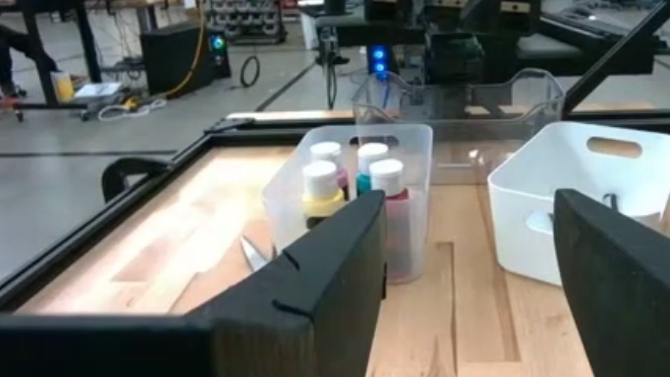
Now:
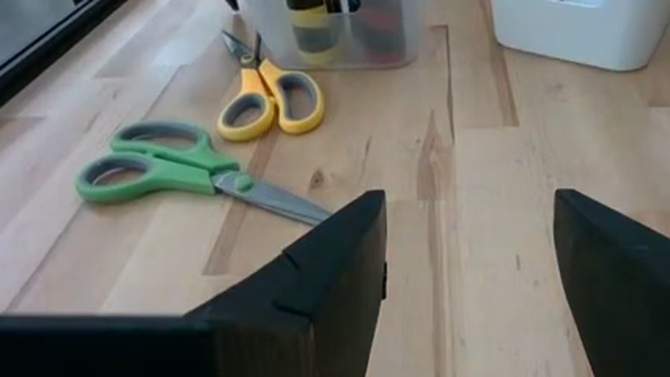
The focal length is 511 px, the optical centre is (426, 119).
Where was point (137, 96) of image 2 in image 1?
[151, 305]
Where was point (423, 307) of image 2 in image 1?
out of view
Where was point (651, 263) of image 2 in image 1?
on the gripper
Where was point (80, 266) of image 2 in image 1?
out of view
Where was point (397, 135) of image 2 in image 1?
[401, 367]
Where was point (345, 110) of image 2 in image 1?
hidden
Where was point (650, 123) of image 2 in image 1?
hidden
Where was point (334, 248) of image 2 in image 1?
on the gripper
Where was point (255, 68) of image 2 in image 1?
hidden
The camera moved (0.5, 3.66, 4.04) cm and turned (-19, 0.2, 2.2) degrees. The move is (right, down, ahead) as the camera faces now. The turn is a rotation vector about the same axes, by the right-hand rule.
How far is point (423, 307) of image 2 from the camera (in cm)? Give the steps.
Match in image 1: out of view, so can't triangulate
Estimated depth ~ 23.5 cm
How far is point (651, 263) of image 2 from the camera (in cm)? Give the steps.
Match in image 1: it moves with the camera, so can't triangulate
Estimated depth ~ 7.2 cm
